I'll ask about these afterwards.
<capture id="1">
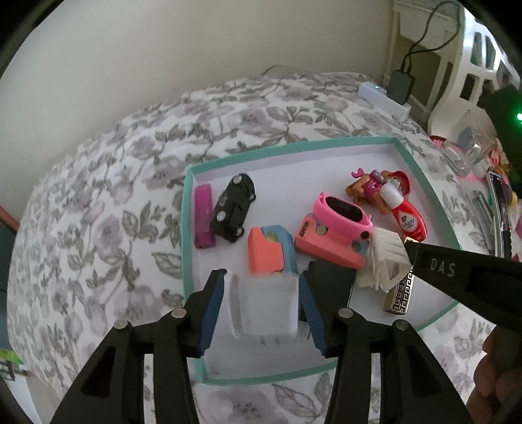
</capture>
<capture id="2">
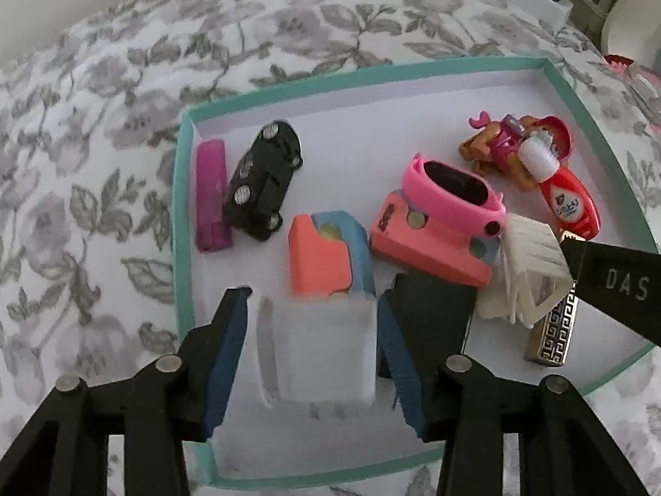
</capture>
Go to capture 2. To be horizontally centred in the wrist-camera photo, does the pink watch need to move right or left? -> left
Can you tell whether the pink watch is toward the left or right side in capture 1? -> right
